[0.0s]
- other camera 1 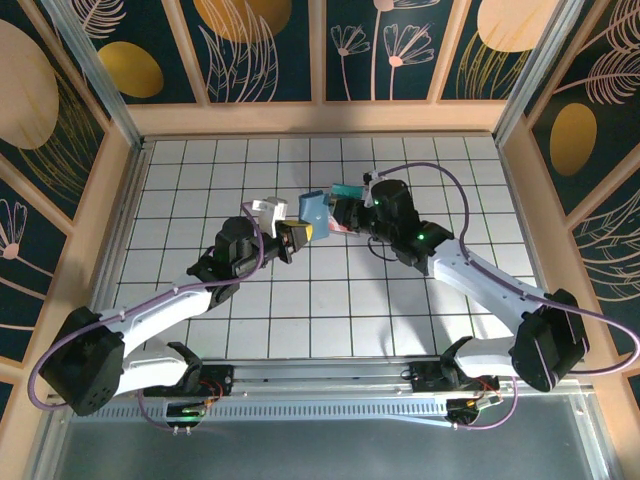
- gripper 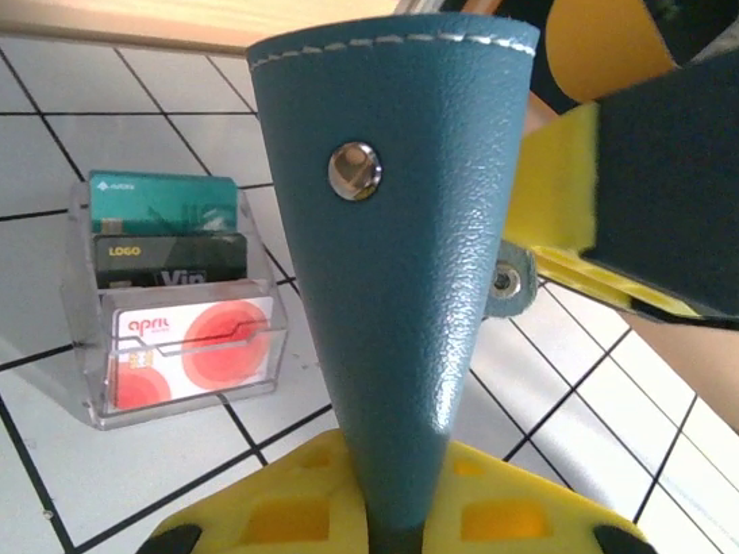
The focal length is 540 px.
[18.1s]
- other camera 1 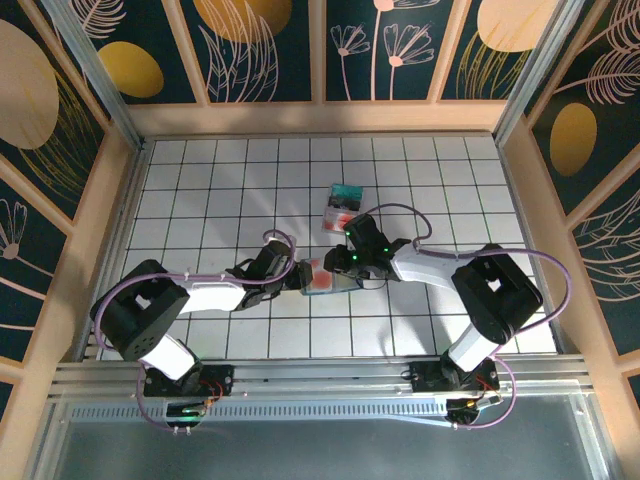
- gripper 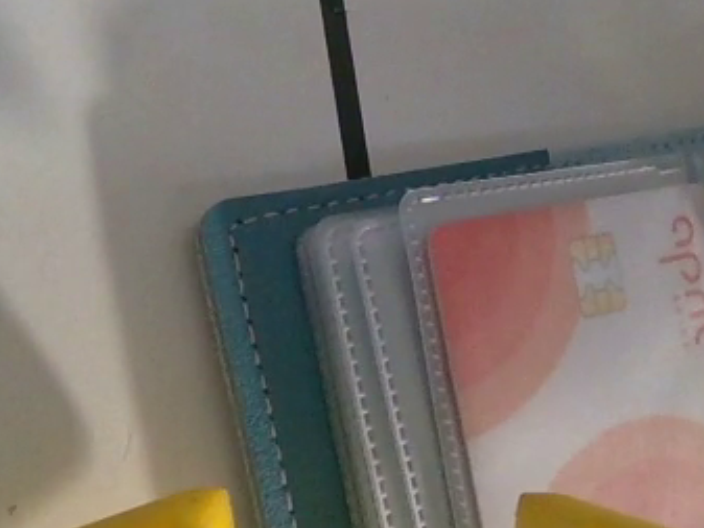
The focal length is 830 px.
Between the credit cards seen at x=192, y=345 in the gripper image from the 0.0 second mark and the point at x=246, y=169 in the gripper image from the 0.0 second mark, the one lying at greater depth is the point at x=246, y=169 in the gripper image from the 0.0 second mark.
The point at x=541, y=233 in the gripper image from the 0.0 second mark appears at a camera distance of 12.5 cm.
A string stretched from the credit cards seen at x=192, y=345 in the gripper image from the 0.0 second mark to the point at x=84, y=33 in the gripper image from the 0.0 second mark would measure 38.3 cm.
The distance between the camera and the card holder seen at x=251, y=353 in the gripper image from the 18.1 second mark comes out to 10.1 cm.
